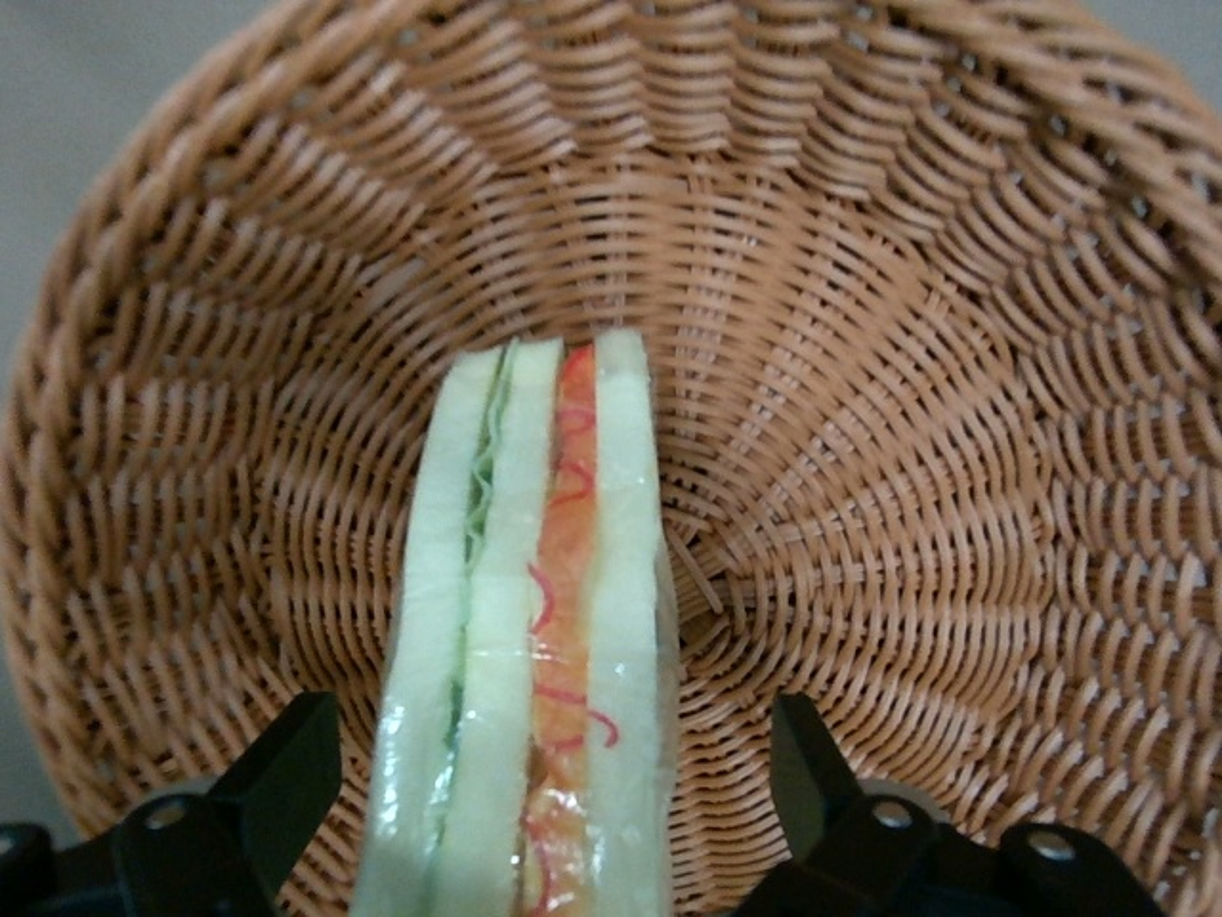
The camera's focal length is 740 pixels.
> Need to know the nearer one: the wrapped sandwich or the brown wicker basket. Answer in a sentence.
Between the wrapped sandwich and the brown wicker basket, the lens is nearest to the wrapped sandwich.
